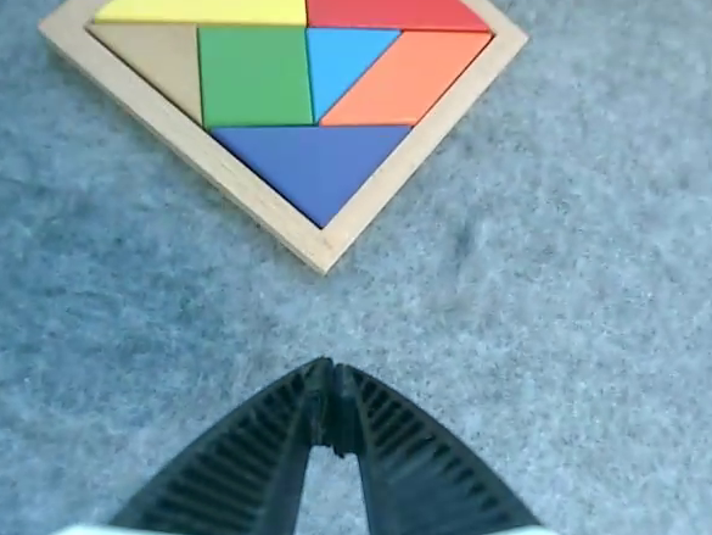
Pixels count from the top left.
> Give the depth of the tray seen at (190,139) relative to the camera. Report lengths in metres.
0.179m.
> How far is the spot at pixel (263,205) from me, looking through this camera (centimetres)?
17.8cm.
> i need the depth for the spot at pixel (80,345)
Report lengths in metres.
0.170m.
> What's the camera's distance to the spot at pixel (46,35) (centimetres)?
17.8cm.
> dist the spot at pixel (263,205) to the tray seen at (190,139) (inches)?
1.2in.
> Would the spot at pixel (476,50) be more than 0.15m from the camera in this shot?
Yes.
